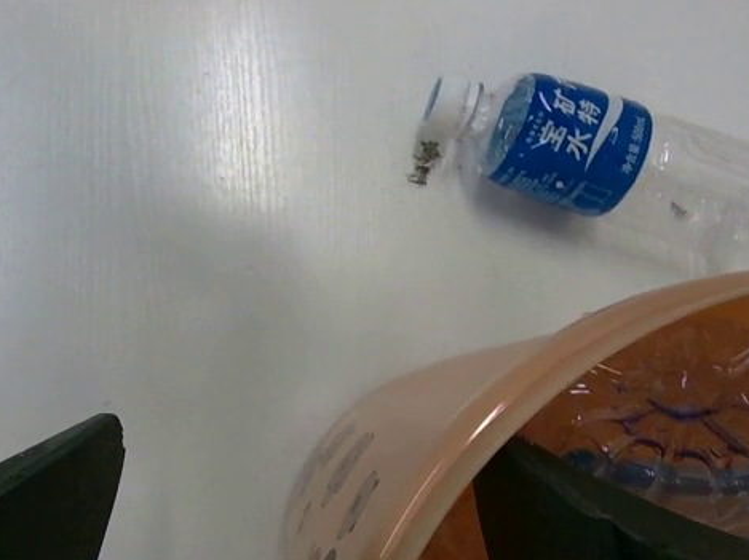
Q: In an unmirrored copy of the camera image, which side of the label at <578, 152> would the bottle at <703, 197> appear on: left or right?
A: right
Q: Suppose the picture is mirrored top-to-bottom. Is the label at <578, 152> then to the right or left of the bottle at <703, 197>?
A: left
